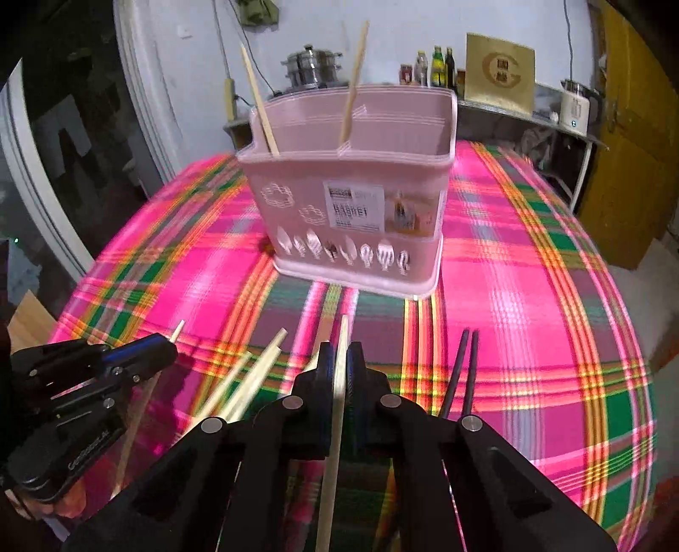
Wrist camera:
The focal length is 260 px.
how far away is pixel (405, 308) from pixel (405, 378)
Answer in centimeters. Looks like 5.5 centimeters.
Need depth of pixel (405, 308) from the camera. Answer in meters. About 0.189 meters.
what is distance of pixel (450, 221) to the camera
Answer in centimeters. Estimated at 25.4 centimeters.
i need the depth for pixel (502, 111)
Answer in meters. Roughly 0.690 meters.
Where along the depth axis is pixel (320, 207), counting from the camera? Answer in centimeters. I'd say 16.8 centimeters.
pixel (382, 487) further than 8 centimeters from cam yes
